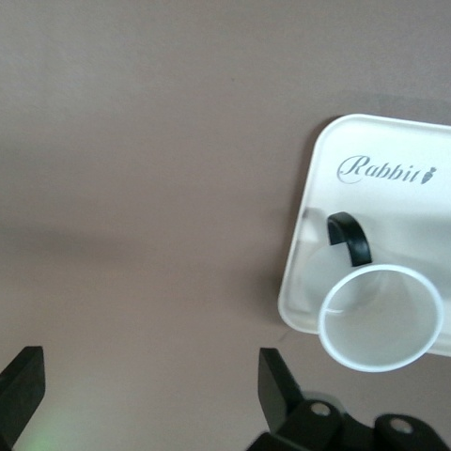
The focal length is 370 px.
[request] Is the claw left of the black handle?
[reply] Yes.
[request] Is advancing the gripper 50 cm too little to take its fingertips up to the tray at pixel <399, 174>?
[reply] No.
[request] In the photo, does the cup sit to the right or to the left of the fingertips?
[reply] Right.
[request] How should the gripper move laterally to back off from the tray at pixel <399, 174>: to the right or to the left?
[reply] Left.
